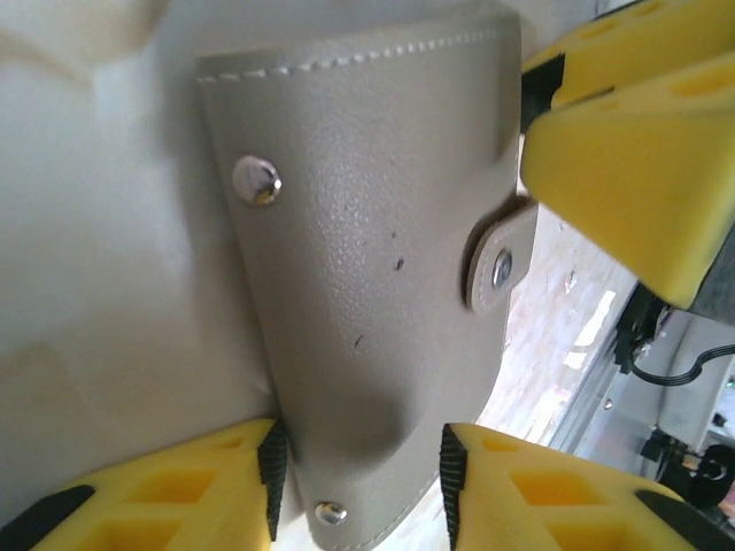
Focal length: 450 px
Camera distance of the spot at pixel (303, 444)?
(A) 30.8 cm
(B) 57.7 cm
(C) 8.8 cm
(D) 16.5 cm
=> (C) 8.8 cm
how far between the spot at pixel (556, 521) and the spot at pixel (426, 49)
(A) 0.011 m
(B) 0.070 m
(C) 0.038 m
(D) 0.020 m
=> (B) 0.070 m
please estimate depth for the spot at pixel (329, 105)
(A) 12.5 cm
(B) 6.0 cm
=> (B) 6.0 cm
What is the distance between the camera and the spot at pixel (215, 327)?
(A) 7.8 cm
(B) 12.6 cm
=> (A) 7.8 cm
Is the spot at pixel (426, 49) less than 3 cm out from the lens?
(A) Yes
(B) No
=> (B) No
